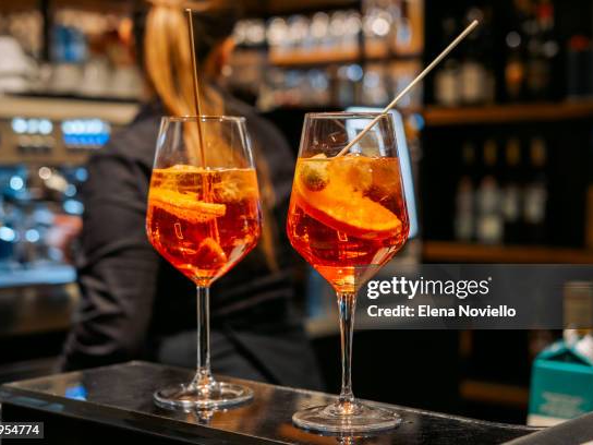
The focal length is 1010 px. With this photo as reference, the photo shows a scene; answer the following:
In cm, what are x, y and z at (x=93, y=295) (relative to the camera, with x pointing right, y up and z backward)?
(-35, -12, -172)

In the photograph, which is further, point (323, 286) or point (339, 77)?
point (339, 77)

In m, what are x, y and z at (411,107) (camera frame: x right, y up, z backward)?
(0.57, 0.57, -5.03)

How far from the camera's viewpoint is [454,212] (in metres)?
4.77

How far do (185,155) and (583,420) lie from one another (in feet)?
1.65

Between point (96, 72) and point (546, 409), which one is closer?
point (546, 409)

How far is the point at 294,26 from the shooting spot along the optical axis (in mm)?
5973

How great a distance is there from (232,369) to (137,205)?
0.35m

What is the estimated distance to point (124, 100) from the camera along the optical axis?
154 inches

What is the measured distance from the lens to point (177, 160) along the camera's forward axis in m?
1.08

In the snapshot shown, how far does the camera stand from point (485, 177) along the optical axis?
4639 millimetres

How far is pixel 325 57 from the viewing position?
5.83 m

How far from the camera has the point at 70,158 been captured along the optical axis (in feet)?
12.0

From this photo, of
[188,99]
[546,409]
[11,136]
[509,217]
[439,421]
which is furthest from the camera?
[509,217]

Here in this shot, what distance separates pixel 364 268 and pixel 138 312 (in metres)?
0.85

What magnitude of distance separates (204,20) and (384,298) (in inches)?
39.1

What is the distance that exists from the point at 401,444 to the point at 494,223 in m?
3.65

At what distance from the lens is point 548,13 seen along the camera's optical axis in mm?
4284

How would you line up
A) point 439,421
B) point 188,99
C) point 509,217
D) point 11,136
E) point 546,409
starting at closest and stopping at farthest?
point 439,421 → point 546,409 → point 188,99 → point 11,136 → point 509,217

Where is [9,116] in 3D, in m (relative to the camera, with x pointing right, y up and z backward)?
(-0.98, 0.36, -3.43)

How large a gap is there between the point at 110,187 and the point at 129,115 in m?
2.09

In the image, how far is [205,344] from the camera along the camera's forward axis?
1079mm

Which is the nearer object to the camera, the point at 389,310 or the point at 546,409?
the point at 389,310
